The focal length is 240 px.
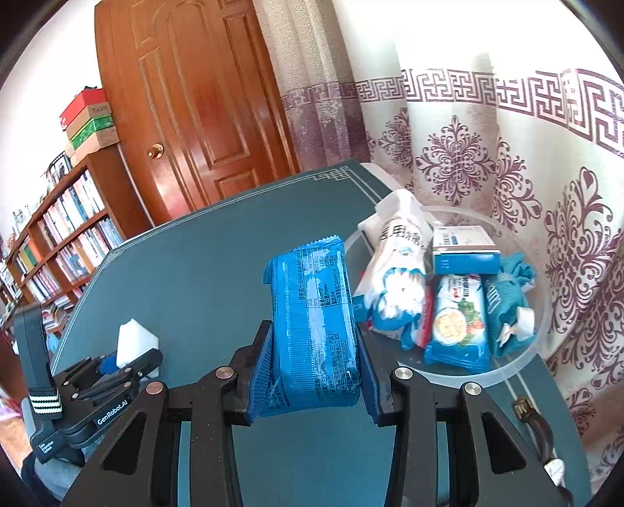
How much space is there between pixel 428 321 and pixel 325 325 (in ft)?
0.364

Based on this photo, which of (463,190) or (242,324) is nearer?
(242,324)

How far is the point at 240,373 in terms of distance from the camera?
0.076 m

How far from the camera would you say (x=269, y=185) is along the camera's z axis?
0.545 m

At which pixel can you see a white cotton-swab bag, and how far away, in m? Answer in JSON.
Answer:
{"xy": [398, 269], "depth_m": 0.159}

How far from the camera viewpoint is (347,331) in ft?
0.331

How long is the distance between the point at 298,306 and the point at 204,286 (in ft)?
0.828

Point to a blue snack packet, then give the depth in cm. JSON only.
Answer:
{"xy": [314, 324], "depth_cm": 10.4}

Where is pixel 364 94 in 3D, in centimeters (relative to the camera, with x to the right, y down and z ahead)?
(10.4, -34.8, 39.6)

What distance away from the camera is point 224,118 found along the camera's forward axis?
81.9cm

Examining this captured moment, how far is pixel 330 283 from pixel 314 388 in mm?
50

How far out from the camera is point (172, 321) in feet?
0.903

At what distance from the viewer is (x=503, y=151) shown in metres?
0.173

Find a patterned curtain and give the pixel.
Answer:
(507, 137)

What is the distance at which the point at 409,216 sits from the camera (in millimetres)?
188

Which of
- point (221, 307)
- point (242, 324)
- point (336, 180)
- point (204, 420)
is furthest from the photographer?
point (336, 180)

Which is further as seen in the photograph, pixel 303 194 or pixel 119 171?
pixel 119 171

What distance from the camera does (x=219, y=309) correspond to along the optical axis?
0.274 meters

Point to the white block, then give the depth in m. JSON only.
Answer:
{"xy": [135, 343], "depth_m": 0.178}

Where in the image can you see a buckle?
[523, 409]

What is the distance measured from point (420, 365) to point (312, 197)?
0.354 meters

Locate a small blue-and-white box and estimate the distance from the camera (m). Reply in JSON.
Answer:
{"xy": [464, 250], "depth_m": 0.176}

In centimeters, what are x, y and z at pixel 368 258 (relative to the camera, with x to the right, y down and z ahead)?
(6.2, -0.6, 26.3)
